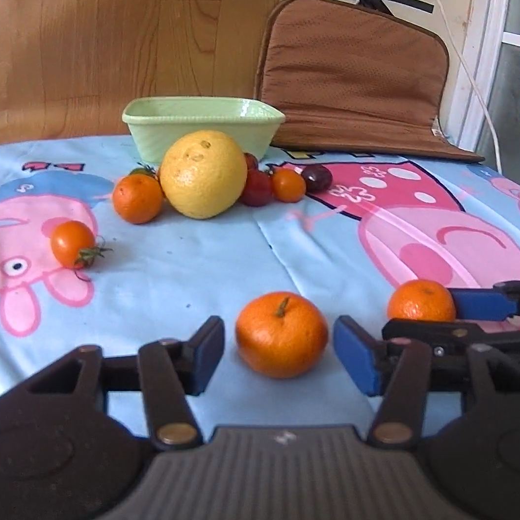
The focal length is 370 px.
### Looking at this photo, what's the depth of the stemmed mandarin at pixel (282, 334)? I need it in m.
0.141 m

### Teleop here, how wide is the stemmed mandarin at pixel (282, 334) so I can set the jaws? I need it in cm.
3.8 cm

